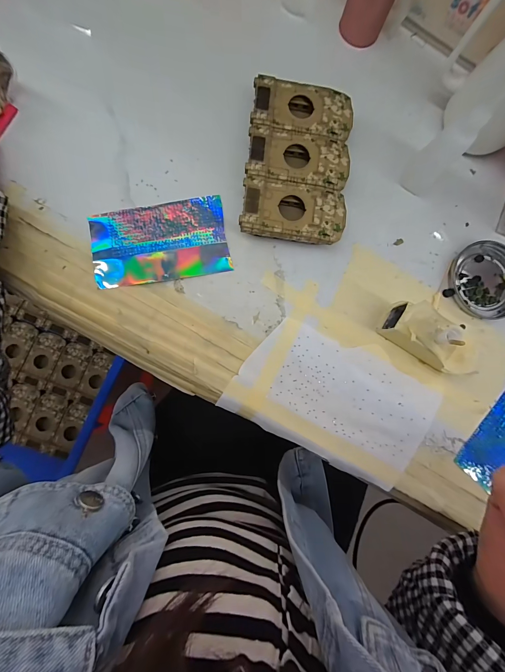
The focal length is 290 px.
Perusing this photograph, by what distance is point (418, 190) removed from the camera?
29.7cm

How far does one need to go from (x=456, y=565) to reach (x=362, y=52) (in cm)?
50.7

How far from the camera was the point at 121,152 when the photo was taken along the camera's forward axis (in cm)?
27.8

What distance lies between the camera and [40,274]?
0.258 meters

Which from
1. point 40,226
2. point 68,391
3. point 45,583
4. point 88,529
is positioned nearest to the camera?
point 45,583

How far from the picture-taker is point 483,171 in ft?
1.010

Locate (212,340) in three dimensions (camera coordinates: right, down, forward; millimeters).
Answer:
(-37, 4, 262)

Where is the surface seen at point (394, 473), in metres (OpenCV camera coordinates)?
(0.135, 0.132, 0.272)

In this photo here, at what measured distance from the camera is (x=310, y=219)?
26.3cm

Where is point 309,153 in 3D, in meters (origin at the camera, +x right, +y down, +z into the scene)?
(0.054, -0.172, 0.269)

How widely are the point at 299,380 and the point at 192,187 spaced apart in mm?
217

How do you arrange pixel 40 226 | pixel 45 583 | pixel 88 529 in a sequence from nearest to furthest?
pixel 45 583
pixel 88 529
pixel 40 226

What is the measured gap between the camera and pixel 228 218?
0.282 m

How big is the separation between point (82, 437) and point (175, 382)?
308mm

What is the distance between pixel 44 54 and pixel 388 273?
0.393 m

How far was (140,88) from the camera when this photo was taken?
0.280 m

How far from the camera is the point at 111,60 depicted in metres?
0.277

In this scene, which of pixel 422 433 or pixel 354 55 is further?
pixel 354 55

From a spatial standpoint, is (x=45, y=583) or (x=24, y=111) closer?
(x=45, y=583)

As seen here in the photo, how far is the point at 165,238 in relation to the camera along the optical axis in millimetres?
275

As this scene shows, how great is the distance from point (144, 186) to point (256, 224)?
118mm

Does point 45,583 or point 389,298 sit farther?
point 389,298

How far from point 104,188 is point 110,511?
276mm
